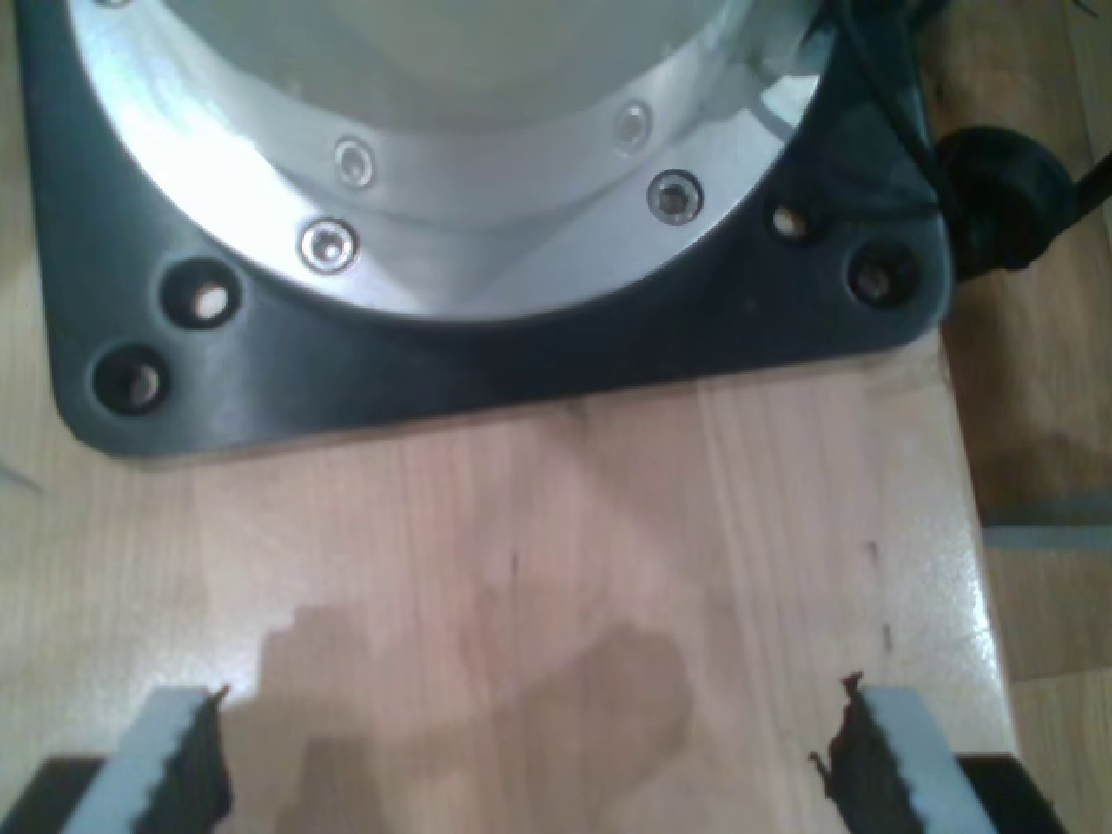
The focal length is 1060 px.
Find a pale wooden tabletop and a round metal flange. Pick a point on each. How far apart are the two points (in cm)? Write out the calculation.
Pale wooden tabletop: at (522, 556), depth ~ 17.6 cm
Round metal flange: at (435, 190), depth ~ 11.6 cm
Gap in the image plane ~ 4.8 cm
Depth gap = 17.6 - 11.6 = 6.0 cm
Straight-line distance = sqrt(gap in the image plane**2 + depth gap**2) = sqrt(4.8**2 + 6.0**2) = 7.7 cm
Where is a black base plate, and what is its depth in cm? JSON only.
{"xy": [503, 374], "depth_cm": 16.1}
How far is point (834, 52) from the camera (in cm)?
14.3
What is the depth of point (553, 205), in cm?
12.5
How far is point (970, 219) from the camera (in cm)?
17.7
